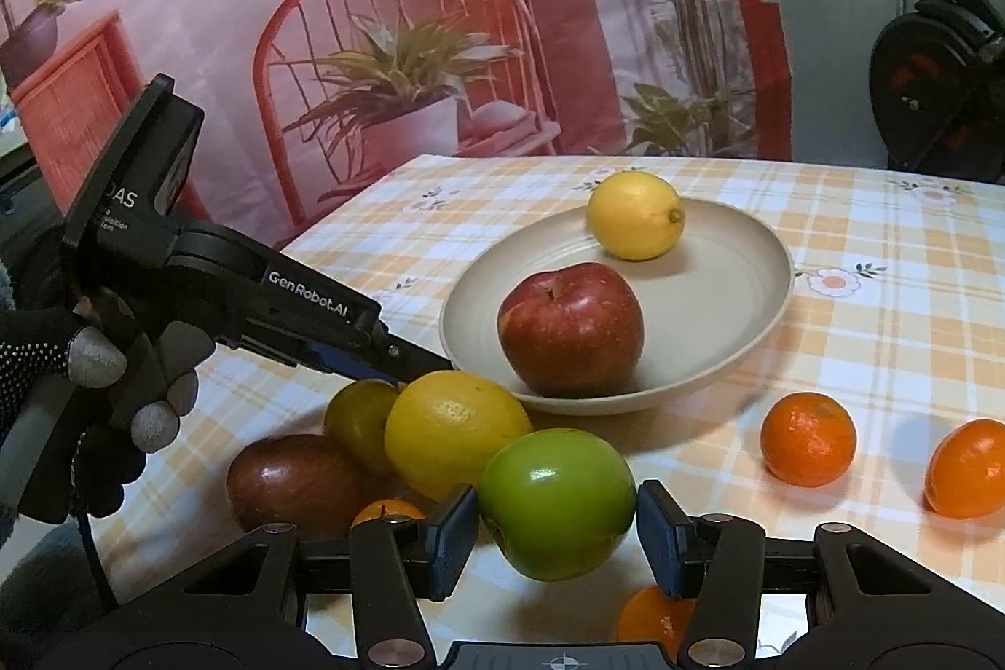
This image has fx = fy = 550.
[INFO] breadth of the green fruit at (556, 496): 4 cm
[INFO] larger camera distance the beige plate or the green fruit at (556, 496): The beige plate
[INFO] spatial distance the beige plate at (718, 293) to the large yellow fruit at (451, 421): 17 cm
